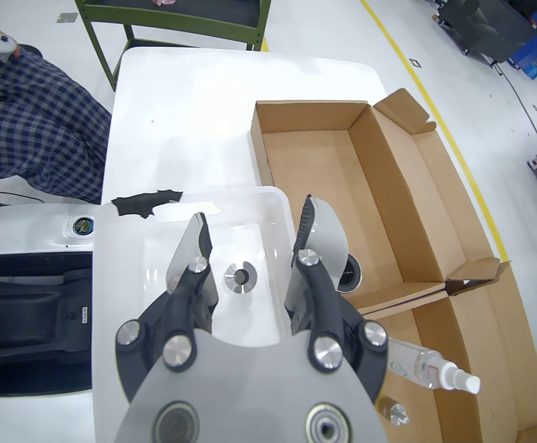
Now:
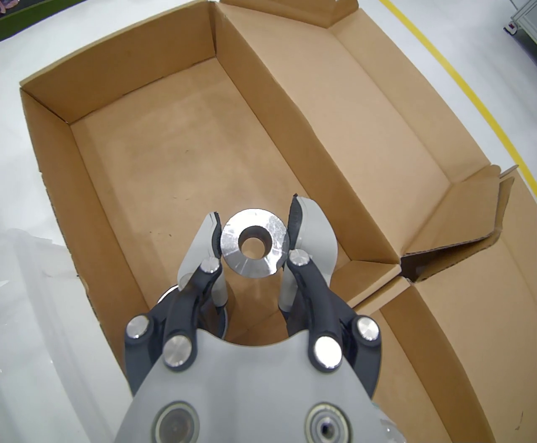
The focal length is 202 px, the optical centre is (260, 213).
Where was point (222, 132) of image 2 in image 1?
[343, 176]
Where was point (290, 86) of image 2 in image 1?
[402, 170]
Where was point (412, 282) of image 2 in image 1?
[448, 295]
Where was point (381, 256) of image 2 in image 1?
[430, 278]
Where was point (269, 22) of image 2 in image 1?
[390, 125]
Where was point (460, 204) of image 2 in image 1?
[475, 269]
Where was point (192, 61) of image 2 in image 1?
[335, 127]
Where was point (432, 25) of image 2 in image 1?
[467, 142]
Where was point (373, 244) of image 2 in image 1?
[428, 271]
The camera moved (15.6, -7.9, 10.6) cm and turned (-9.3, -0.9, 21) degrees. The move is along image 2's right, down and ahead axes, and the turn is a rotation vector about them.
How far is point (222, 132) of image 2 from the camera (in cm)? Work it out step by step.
In image 1: (343, 176)
Lens distortion: small
With the camera's turn undone = (343, 176) rotated by (9.3, 0.9, -21) degrees = (325, 111)
Disparity in x = 325 - 222 = 103 px
Pixels from centre = 325 - 260 = 65 px
Depth = (focal length * move right - pixels from centre * move ahead) / disparity = (202 * 15.6 - 65 * 10.6) / 103 = (3151.2 - 689) / 103 = 2462.2 / 103 = 23.9 cm
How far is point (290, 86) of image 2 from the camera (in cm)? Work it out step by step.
In image 1: (402, 170)
Lens distortion: too large to triangulate
Depth ~ 17.9 cm
